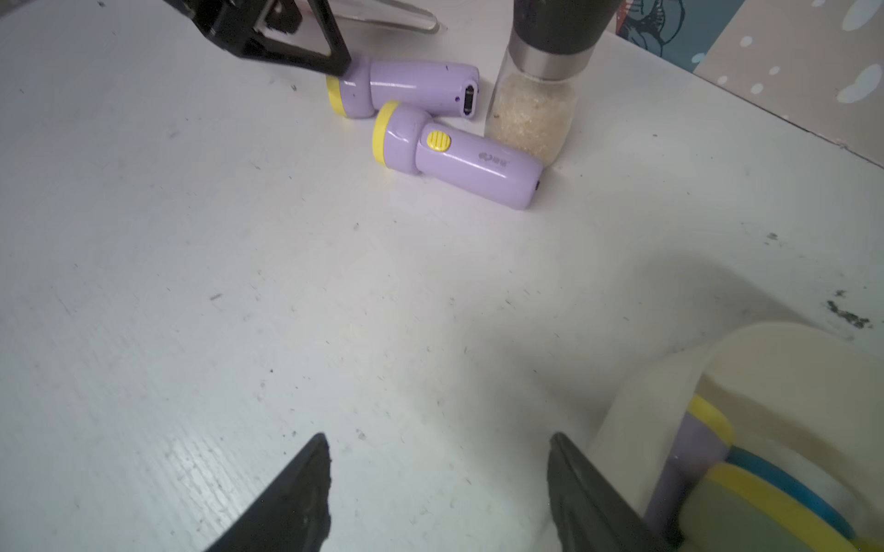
If the small bottle at <557, 27> slid into the lilac flashlight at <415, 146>, which way would the lilac flashlight get knocked from the camera's view, right or left?
left
If the wrist rolled 180 degrees so the camera is upside down, would the lilac flashlight show up to the left or right of the small bottle at <557, 27>?
right
Once the picture is rotated 180 degrees, which would have the smaller top-origin y pixel value, the small bottle at <557, 27> or the lilac flashlight?
the lilac flashlight
